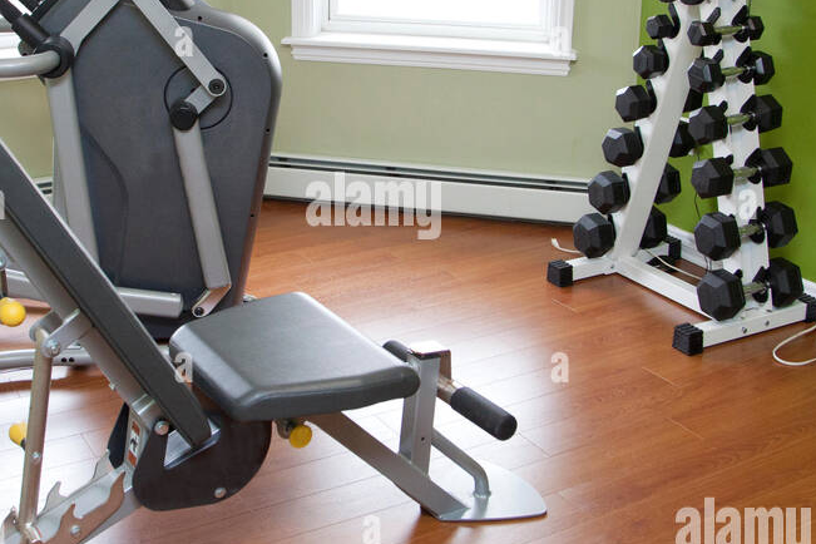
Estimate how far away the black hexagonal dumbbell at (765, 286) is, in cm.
335.8
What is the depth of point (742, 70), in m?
3.305
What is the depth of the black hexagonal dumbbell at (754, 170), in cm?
331.8
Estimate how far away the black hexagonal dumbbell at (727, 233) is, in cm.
332.8
